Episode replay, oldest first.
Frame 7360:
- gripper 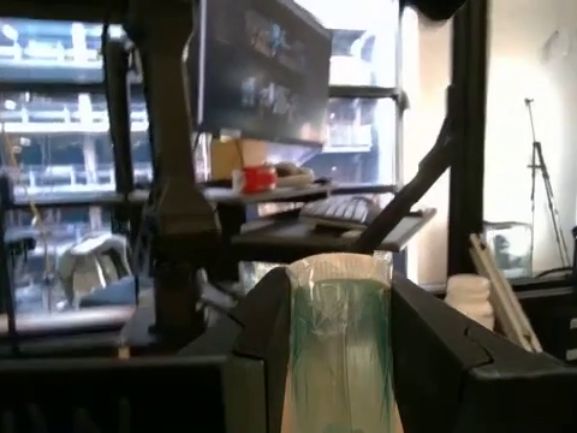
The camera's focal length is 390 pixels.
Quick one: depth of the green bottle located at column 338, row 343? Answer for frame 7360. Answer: 8.2 cm
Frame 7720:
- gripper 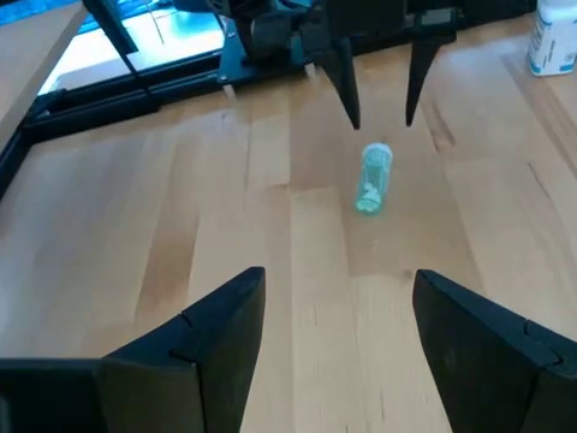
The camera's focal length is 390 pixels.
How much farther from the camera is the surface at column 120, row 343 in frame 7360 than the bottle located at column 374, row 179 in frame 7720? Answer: 8.1 cm
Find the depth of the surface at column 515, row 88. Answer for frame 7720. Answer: 37.3 cm
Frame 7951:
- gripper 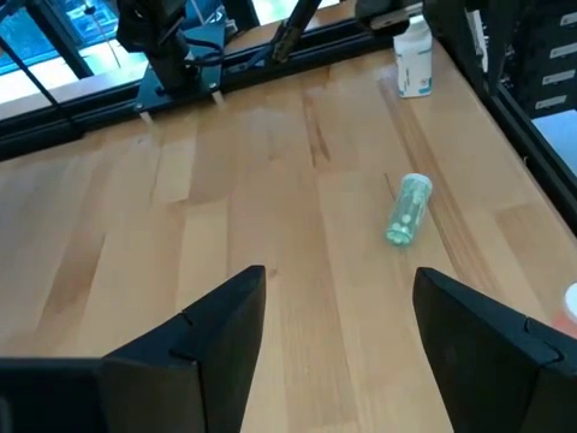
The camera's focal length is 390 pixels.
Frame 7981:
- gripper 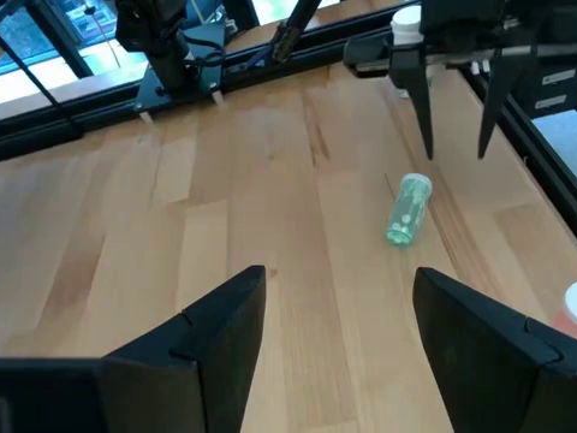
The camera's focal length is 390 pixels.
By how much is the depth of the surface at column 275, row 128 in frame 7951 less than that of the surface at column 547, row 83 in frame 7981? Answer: 7.7 cm
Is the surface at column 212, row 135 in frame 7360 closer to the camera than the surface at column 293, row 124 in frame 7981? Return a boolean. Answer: false
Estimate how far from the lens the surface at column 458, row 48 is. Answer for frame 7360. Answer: 46.3 cm
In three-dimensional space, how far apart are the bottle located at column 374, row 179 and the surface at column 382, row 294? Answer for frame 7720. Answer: 10.3 cm
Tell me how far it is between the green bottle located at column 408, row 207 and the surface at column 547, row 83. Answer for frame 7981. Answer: 40.2 cm
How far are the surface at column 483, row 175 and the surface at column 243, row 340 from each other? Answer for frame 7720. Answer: 30.8 cm
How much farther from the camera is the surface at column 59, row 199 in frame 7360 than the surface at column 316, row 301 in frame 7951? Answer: 236.4 cm
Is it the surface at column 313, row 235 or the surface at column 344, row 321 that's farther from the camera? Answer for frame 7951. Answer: the surface at column 313, row 235
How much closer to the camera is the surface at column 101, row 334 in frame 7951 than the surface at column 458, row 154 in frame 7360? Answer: 12.5 cm
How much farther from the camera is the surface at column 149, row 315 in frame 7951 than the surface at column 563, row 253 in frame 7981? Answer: 6.6 cm
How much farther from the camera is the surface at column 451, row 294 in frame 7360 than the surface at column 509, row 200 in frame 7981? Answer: 5.7 cm
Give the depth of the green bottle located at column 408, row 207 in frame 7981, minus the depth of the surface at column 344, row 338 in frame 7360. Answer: 24.0 cm
